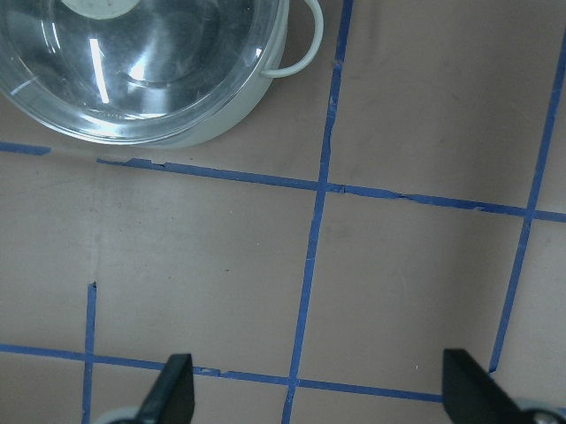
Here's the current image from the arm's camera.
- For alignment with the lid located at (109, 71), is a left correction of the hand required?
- yes
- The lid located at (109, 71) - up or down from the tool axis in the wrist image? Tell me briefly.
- That's a move up.
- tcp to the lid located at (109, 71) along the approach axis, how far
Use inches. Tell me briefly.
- Around 8.4 inches to go.
